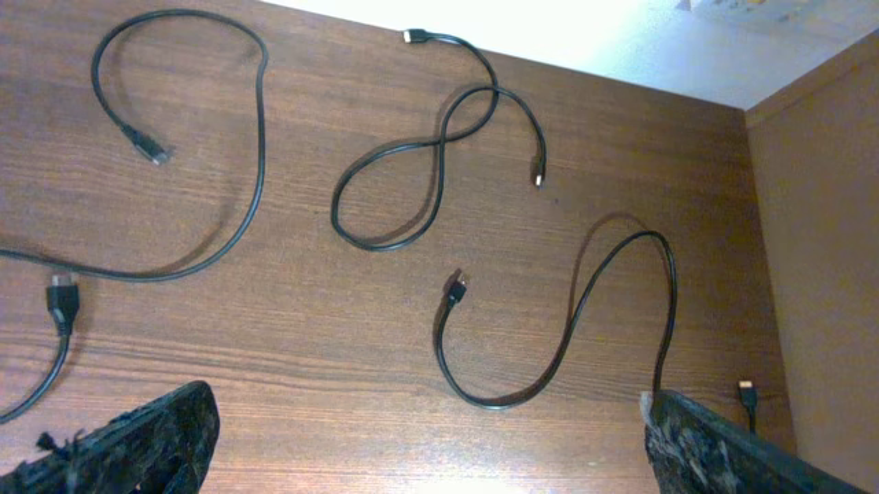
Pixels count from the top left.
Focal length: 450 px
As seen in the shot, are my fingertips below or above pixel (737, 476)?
above
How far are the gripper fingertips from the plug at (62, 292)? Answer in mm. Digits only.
424
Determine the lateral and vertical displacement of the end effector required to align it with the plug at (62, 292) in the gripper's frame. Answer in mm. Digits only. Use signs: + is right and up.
-319, -121
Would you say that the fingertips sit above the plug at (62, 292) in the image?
no
